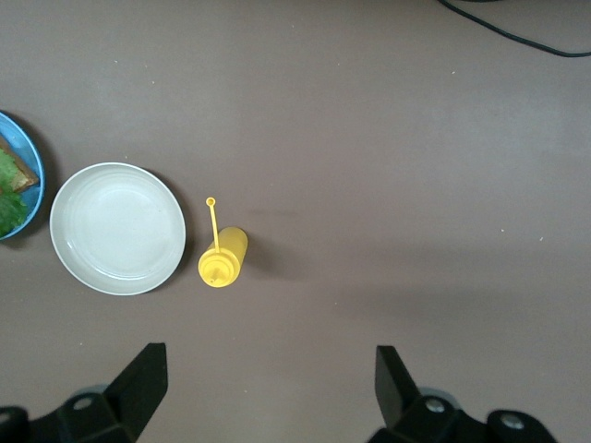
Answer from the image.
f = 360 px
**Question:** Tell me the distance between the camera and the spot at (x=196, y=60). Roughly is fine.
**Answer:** 20 inches.

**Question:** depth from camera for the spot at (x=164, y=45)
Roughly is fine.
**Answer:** 20 inches.

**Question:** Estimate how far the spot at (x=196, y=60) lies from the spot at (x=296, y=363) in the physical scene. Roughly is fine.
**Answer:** 19 inches.

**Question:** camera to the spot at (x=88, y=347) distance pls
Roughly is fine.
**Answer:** 23 inches.

